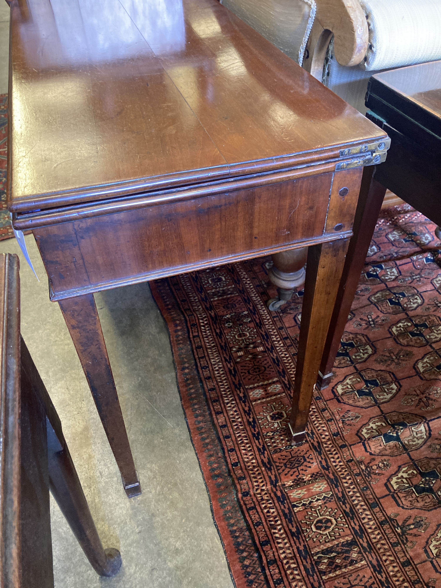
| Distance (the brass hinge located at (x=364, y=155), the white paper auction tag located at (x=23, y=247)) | 445mm |
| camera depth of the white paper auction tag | 820mm |
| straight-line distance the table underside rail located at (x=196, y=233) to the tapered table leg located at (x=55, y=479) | 362mm |
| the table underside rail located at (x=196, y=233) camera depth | 830mm |
